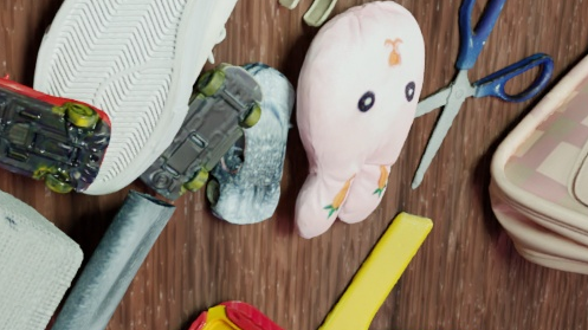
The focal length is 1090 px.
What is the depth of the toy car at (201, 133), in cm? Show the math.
Edges: (250, 73), (150, 191)
Actual size ≈ 9.3 cm
Size in the image = √((250 − 150)² + (191 − 73)²) = 155 px
Distance from the camera = focal length × actual size ÷ size in the image = 1090 × 9.3 ÷ 155 = 65.4 cm
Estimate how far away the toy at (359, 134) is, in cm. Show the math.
Edges: (362, 4), (359, 222)
Actual size ≈ 14.4 cm
Size in the image = √((362 − 359)² + (222 − 4)²) = 218 px
Distance from the camera = focal length × actual size ÷ size in the image = 1090 × 14.4 ÷ 218 = 72.0 cm
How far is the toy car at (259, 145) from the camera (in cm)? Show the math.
Edges: (281, 72), (232, 224)
Actual size ≈ 10.2 cm
Size in the image = √((281 − 232)² + (224 − 72)²) = 160 px
Distance from the camera = focal length × actual size ÷ size in the image = 1090 × 10.2 ÷ 160 = 69.5 cm
